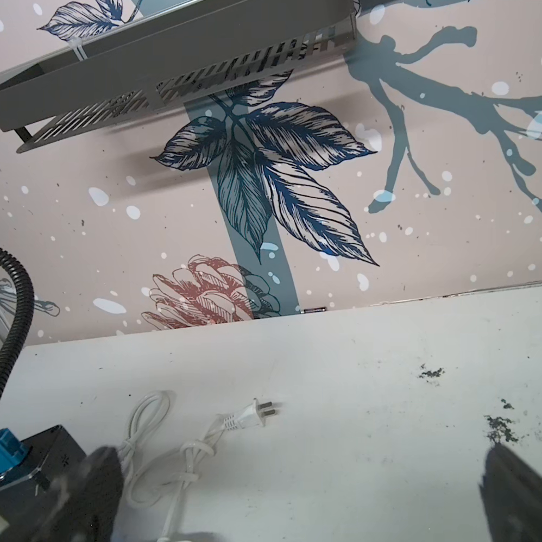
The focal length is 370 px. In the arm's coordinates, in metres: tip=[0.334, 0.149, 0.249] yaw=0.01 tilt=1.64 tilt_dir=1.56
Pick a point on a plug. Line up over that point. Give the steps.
Plug: at (251, 416)
Spot straight below the gripper: below the picture
Gap right in the picture ≈ -0.115 m
Gap up in the picture ≈ 0.262 m
Picture right, in the arm's axes = (cos(yaw), sin(yaw)) = (cos(0.01), sin(0.01)) = (1.000, 0.010)
Picture up, in the arm's axes = (-sin(yaw), cos(yaw)) = (-0.010, 1.000)
Move = gap right × picture right + gap up × picture up = -0.115 × (1.000, 0.010) + 0.262 × (-0.010, 1.000) = (-0.118, 0.261) m
Goal = tip + move = (0.334, 0.149) + (-0.118, 0.261) = (0.216, 0.410) m
Distance to move = √((-0.118)² + 0.261²) = 0.286 m
Already lined up (within 0.02 m)? 0.286 ≥ 0.02, so no
